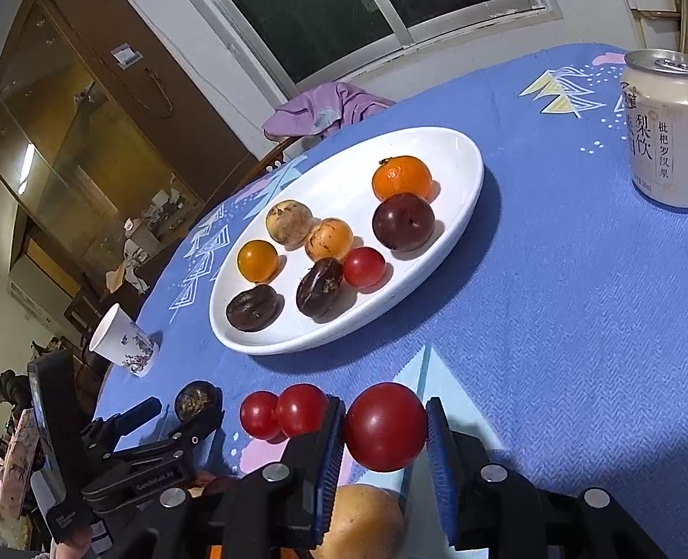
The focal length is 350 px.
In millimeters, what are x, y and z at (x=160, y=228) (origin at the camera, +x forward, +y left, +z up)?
(1446, 859, 254)

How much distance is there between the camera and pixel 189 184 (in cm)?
117.9

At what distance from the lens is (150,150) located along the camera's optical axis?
3.464 feet

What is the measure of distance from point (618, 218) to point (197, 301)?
0.455 m

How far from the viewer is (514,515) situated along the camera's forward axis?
0.175 feet

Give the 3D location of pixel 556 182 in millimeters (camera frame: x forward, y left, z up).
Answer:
(210, -150, 75)

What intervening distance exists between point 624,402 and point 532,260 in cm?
10.0

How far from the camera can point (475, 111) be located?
13.72 inches

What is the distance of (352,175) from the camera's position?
36.0cm

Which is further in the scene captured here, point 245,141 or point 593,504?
point 245,141

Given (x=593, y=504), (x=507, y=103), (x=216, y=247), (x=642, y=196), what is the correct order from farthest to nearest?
(x=216, y=247), (x=507, y=103), (x=642, y=196), (x=593, y=504)

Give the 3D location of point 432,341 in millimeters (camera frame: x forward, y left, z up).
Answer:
(185, -49, -34)

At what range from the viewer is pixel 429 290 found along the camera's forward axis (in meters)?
0.211

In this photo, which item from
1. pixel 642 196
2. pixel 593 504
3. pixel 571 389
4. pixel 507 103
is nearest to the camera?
pixel 593 504

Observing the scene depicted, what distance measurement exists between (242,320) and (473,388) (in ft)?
0.582

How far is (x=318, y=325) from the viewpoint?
0.772 feet

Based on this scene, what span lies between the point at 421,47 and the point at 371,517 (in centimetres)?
140.1

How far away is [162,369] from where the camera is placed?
37.2 centimetres

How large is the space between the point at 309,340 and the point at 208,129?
141.5cm

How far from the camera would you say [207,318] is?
0.378 metres

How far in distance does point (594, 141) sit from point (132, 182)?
170.1 cm

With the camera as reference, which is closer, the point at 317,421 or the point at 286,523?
the point at 286,523

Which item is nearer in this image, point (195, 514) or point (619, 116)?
point (195, 514)
